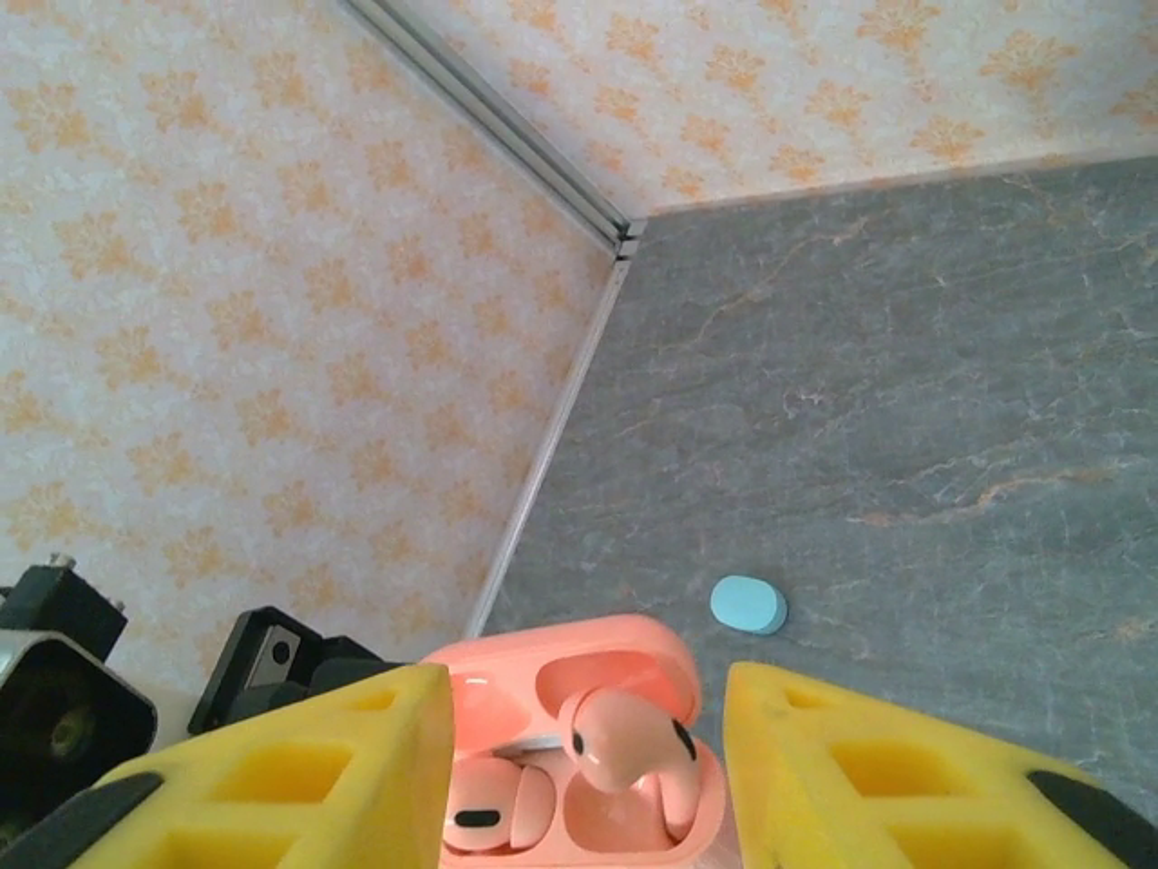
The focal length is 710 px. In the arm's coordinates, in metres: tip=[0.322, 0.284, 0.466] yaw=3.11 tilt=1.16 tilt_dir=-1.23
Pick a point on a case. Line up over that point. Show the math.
Case: pixel (583, 658)
Going straight down, the gripper lands at: (1118, 839)
Error right in the picture ≈ -0.017 m
Error up in the picture ≈ 0.011 m
Picture right, in the arm's axes = (cos(yaw), sin(yaw)) = (cos(3.11), sin(3.11)) = (-1.000, 0.032)
Picture up, in the arm's axes = (-sin(yaw), cos(yaw)) = (-0.032, -1.000)
Move = error right × picture right + error up × picture up = -0.017 × (-1.000, 0.032) + 0.011 × (-0.032, -1.000) = (0.017, -0.012) m
New position = tip + move = (0.322, 0.284) + (0.017, -0.012) = (0.339, 0.272) m
Distance to move = √(0.017² + (-0.012)²) = 0.021 m
Lined up to begin with (within 0.02 m)? 0.021 ≥ 0.02, so no
